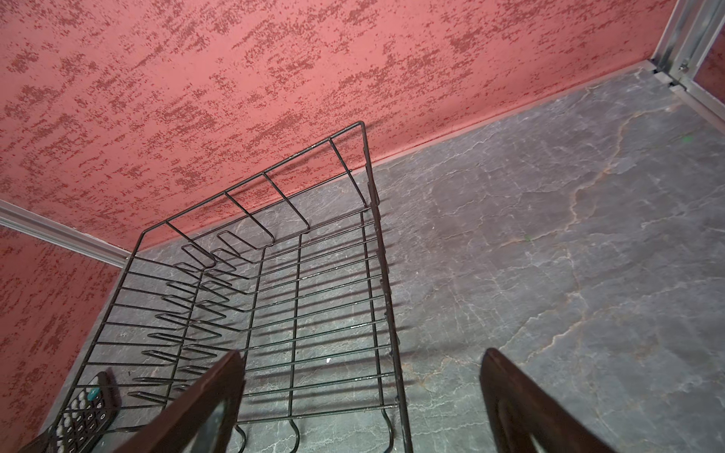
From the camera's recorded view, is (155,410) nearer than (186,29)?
No

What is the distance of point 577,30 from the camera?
319 mm

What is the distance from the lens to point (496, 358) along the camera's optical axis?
0.266 ft

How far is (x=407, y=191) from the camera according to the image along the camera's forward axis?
39.0cm

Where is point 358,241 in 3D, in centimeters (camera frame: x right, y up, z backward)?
(0.0, -3.1, -38.6)

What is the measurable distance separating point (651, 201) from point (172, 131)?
628 mm

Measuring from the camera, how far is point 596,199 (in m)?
0.274

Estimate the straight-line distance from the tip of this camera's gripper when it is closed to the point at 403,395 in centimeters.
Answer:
9.1

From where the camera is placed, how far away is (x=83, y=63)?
0.329m

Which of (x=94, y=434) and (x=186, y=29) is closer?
(x=186, y=29)

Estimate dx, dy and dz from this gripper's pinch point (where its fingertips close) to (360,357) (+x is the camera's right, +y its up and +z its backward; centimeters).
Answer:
(0.4, -10.1, -20.5)

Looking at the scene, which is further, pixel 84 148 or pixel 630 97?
pixel 84 148

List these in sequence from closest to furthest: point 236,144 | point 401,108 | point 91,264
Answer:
1. point 401,108
2. point 236,144
3. point 91,264

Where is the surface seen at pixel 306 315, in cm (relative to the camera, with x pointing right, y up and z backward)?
(-6.9, -11.9, -33.9)

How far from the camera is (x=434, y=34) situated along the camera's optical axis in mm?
316

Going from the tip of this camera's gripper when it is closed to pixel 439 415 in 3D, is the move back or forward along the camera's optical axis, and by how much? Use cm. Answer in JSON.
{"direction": "forward", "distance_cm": 15.0}

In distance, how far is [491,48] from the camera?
33.1cm

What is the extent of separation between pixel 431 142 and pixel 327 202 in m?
0.200

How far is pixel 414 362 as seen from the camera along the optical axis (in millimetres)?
274

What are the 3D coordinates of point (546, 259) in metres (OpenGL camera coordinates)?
(0.199, -0.039, -0.268)

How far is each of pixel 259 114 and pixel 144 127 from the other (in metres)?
0.190

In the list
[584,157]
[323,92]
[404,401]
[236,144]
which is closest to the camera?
[404,401]

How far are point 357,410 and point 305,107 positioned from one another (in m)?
0.376

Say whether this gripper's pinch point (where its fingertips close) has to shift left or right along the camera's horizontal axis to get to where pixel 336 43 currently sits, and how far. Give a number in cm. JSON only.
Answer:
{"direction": "left", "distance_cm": 2.7}

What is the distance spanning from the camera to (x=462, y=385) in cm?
24.7

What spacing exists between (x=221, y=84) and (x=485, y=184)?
1.261 feet

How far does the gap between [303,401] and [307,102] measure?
377 millimetres
